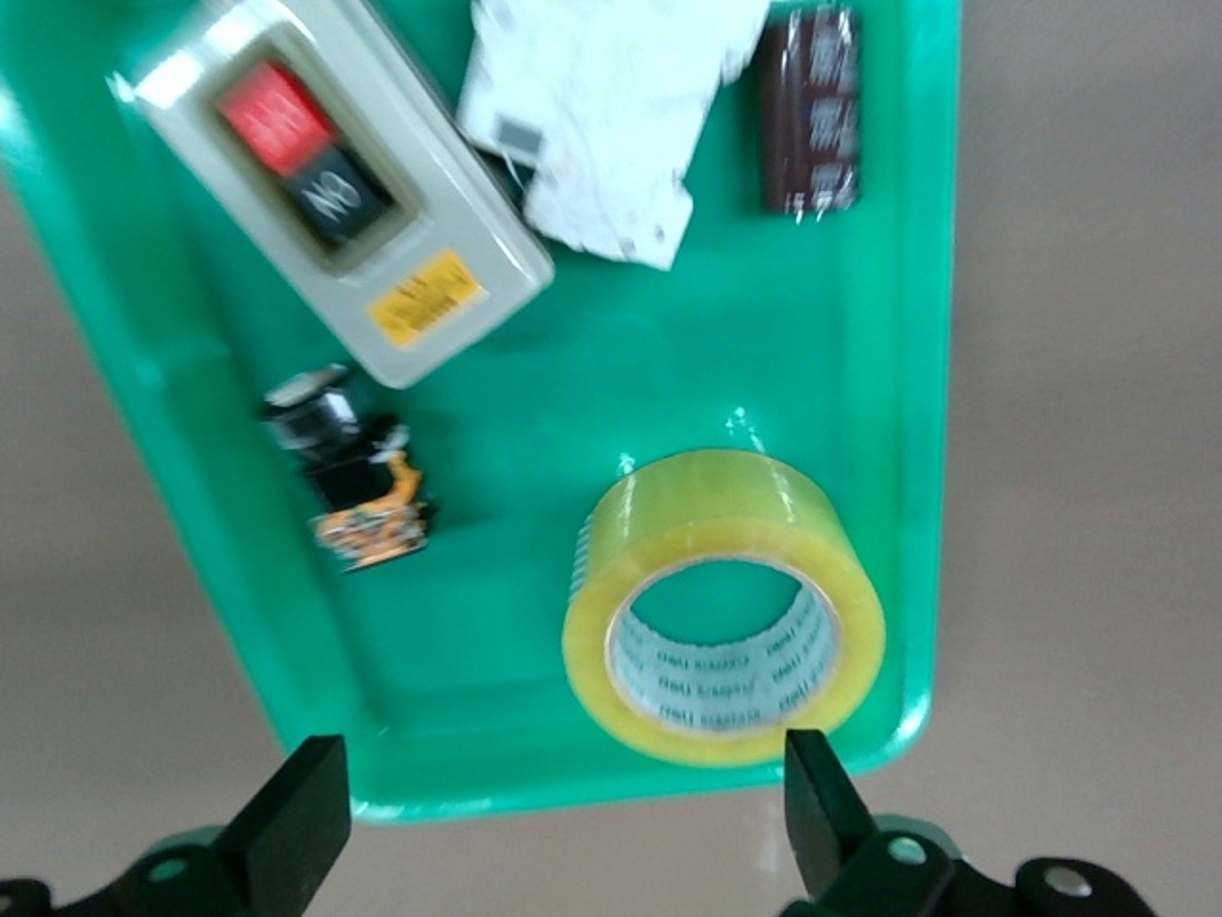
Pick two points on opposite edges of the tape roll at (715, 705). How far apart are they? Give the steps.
Physical span: about 10.5 cm
Edges: (572, 681), (849, 543)
Span in pixels = sqrt((849 - 572)^2 + (681 - 543)^2) = 309 px
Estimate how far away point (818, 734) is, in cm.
14.4
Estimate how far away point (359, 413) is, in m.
0.246
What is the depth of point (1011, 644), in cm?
31.5
